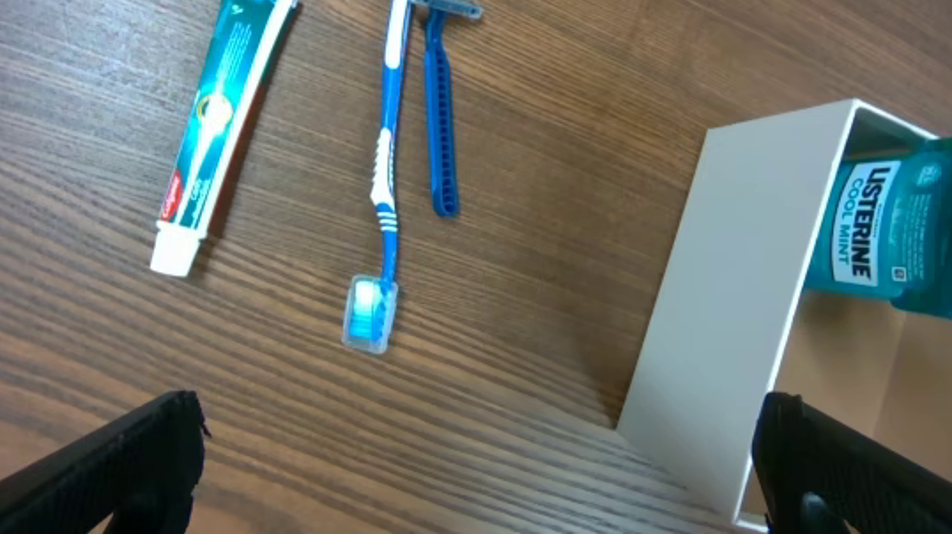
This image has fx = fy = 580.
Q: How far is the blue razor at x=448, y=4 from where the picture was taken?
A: approximately 290 millimetres
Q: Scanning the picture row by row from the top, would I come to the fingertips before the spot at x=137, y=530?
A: yes
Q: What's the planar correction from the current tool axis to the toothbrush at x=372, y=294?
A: left 53 millimetres, down 86 millimetres
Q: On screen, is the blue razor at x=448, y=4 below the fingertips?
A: no
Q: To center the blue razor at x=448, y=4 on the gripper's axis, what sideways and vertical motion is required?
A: left 17 millimetres, up 41 millimetres
